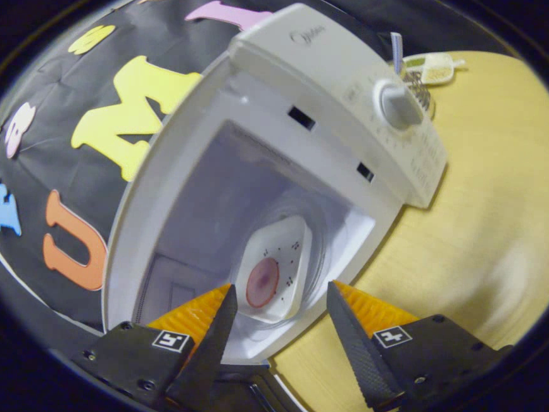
does the camera sit more than 87 centimetres from the spot at column 144, row 91 no
Find how much deeper the spot at column 188, row 236 is than the spot at column 363, row 111 in this image. Round it. 30 centimetres
What's the z-distance of the microwave at column 327, row 75 from the camera? Round it. 10 centimetres
Please verify whether the lens is less than 4.6 centimetres from the spot at column 211, row 96. no
